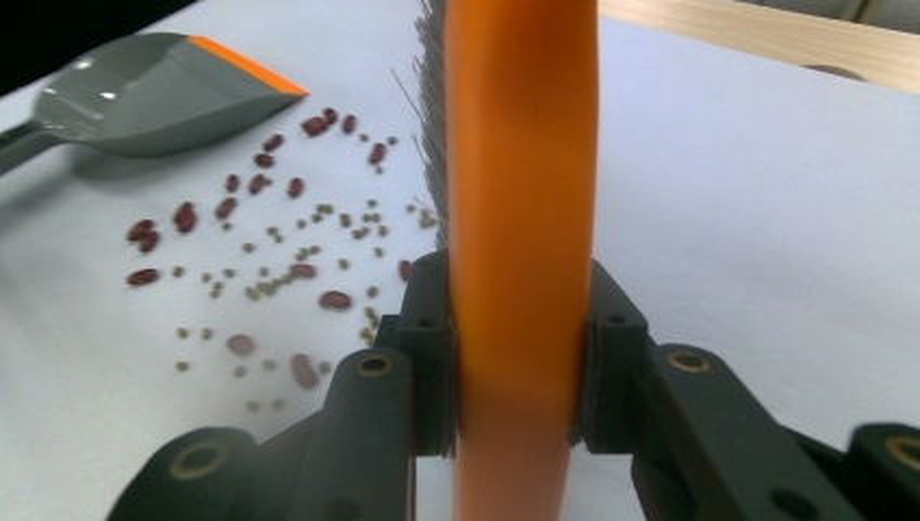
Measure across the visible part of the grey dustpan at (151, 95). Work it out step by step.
True size: about 18.9 cm
Edge pixels: (37, 95), (304, 95)
Size in the image = 304 - 37 = 267 px
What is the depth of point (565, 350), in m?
0.080
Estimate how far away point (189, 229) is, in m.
0.279
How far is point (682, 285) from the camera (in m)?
0.209
